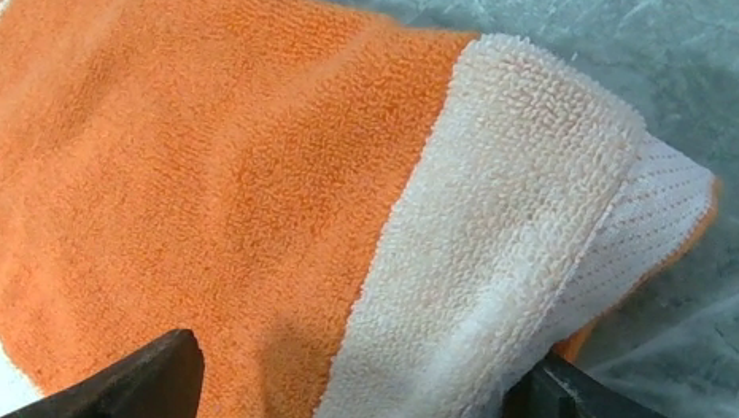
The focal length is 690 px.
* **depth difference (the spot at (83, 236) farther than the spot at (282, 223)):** 42 mm
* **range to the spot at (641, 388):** 137 mm
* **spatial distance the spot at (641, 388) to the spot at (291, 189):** 84 mm
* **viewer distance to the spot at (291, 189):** 153 mm
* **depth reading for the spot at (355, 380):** 134 mm
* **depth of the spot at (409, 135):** 135 mm
